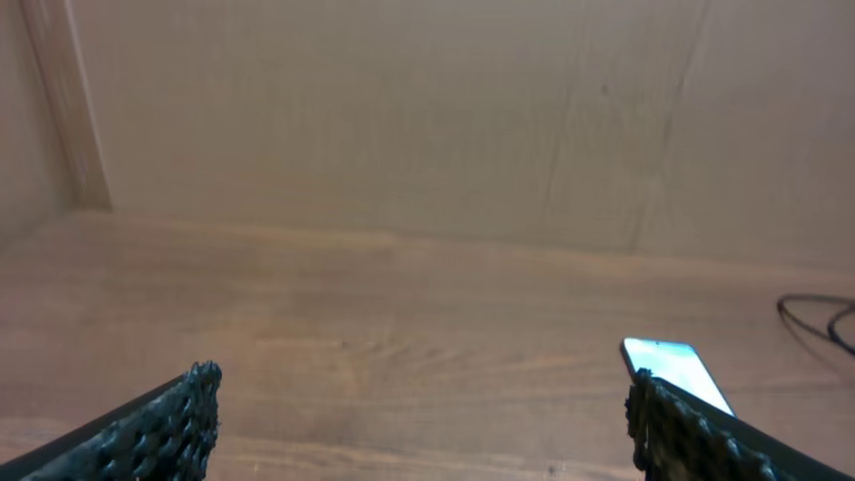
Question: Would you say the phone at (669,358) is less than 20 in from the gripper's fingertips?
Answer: yes

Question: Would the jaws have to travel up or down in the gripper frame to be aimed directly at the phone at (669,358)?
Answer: down

